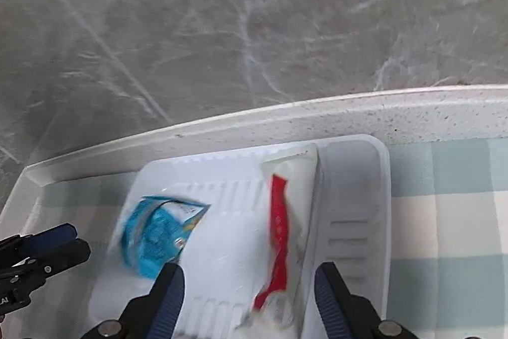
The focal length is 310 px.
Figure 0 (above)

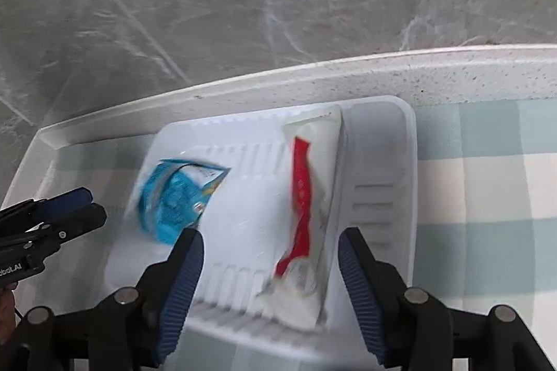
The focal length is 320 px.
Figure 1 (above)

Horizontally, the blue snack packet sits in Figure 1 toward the left.
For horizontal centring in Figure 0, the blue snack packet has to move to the right.
